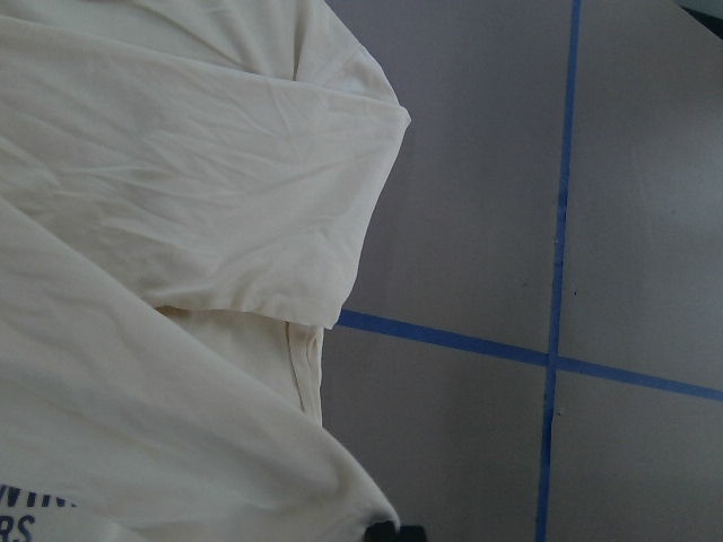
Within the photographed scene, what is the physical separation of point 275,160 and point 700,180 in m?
0.456

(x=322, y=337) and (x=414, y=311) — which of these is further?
(x=414, y=311)

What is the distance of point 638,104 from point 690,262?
0.159m

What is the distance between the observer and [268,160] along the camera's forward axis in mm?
297

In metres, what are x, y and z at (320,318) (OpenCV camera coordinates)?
(-0.021, 0.023, 0.268)

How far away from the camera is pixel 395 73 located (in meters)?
0.352

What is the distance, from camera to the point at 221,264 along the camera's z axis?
0.274m

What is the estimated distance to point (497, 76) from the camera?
1.313 ft

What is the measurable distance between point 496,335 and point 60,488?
0.272 meters

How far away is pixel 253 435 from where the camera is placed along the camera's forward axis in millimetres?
184

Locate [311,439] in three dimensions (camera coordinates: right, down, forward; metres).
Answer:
(-0.018, 0.058, 0.184)

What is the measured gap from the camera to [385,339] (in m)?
0.323

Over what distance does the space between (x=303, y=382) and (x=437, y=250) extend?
0.129 metres

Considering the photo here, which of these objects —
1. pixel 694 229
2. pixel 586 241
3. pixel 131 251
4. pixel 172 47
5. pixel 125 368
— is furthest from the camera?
pixel 694 229

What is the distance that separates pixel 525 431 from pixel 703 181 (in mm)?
348

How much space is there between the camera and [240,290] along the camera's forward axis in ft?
0.867

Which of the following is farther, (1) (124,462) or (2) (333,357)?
(2) (333,357)

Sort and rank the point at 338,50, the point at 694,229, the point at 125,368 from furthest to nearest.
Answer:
1. the point at 694,229
2. the point at 338,50
3. the point at 125,368

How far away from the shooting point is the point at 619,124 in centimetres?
47.1

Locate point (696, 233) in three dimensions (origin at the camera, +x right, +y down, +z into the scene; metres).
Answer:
(0.328, -0.040, 0.514)

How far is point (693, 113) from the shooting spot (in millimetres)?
538

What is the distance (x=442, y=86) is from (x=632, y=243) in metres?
0.226

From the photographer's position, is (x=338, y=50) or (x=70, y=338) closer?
(x=70, y=338)
